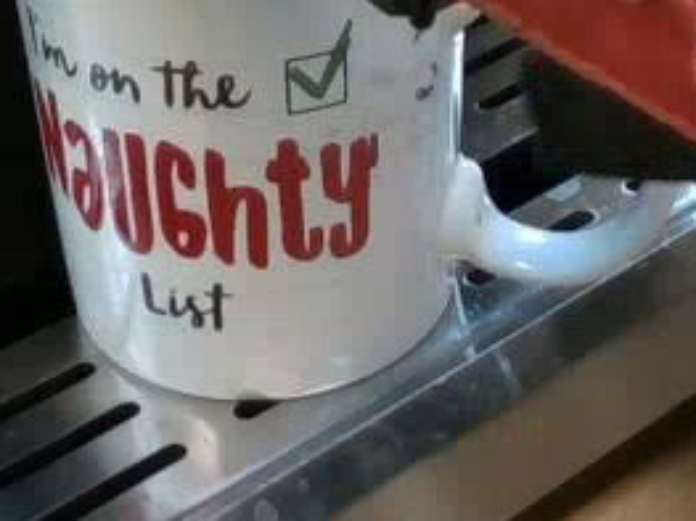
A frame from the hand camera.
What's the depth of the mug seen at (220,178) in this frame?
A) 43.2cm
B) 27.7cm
B
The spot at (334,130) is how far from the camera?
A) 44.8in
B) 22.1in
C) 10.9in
C
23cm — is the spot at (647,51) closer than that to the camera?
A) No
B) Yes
B
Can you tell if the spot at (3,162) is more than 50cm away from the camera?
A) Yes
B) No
B
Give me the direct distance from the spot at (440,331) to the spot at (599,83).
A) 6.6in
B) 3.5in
A
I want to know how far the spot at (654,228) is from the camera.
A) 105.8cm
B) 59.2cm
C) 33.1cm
C
